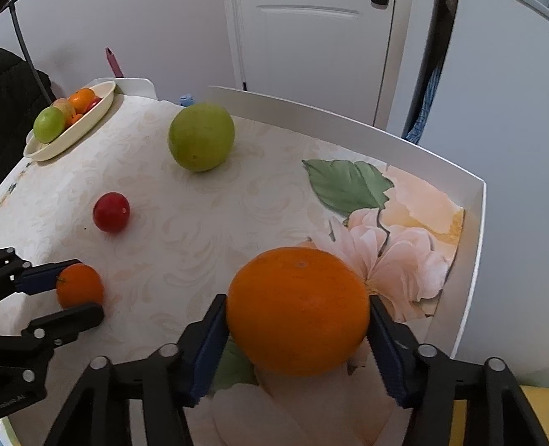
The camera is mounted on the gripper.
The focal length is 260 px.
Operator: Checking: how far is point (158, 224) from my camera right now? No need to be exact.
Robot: about 17 centimeters
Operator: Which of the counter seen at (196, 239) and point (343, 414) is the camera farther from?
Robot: the counter seen at (196, 239)
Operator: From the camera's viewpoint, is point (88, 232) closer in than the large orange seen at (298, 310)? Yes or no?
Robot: no
